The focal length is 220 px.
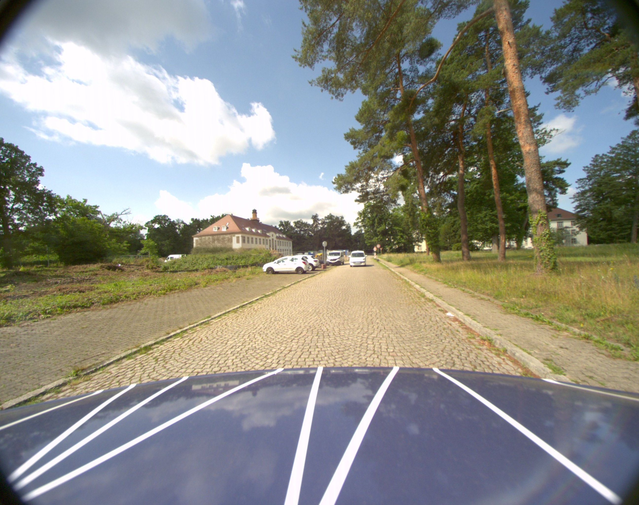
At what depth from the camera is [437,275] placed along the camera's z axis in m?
12.1

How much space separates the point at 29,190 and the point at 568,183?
3901 inches

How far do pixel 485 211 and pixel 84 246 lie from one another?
7984 centimetres

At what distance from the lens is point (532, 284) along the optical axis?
717cm

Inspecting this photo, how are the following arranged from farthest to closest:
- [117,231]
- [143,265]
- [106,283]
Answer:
[117,231] → [143,265] → [106,283]

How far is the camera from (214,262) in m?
29.1

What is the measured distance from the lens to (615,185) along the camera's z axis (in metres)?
56.2

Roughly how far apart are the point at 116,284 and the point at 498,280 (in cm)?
2491

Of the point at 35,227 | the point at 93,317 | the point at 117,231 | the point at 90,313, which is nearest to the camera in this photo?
the point at 93,317

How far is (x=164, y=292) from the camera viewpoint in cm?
1019

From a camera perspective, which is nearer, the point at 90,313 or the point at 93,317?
the point at 93,317

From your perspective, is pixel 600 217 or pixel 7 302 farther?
pixel 600 217

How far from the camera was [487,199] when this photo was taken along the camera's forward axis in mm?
44526

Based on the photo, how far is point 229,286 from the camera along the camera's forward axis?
12706mm

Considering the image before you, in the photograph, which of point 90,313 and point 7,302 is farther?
point 7,302

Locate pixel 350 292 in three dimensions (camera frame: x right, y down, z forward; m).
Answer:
(1.22, 1.52, 9.07)

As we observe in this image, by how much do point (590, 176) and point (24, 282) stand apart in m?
111

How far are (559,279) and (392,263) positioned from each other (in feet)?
72.1

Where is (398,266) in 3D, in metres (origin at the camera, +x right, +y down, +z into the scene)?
(7.84, 1.19, 22.77)

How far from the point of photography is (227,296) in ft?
31.9

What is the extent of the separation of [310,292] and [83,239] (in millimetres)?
54979

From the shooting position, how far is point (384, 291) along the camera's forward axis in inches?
365

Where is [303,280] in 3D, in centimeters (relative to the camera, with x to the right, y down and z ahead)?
(-109, 166, 1429)
